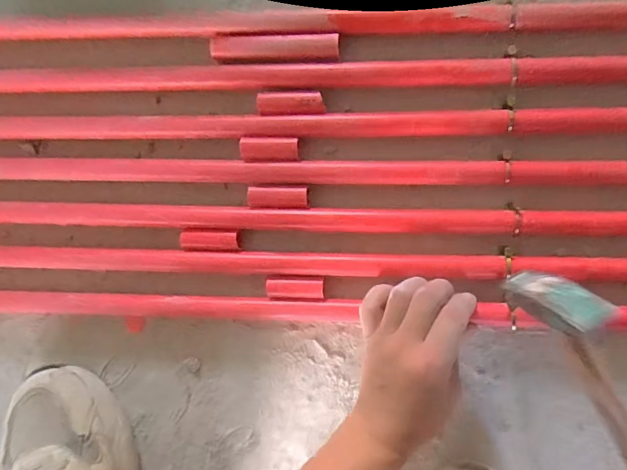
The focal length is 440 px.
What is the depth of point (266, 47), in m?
0.383
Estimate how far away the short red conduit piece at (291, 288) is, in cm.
41.0
